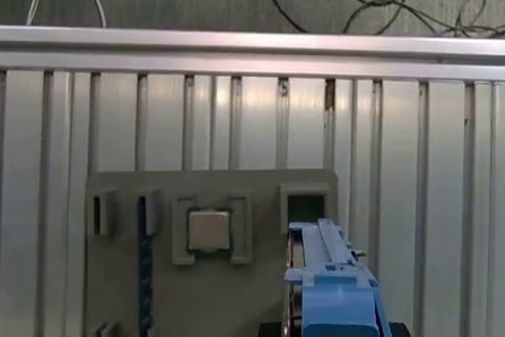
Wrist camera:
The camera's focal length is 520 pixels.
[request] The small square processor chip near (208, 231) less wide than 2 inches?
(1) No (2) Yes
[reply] (2)
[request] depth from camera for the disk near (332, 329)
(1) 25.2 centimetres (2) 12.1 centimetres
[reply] (2)
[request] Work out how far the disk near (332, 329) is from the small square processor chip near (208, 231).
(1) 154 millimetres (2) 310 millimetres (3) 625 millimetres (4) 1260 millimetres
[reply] (2)
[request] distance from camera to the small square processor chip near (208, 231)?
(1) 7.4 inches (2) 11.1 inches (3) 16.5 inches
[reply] (3)
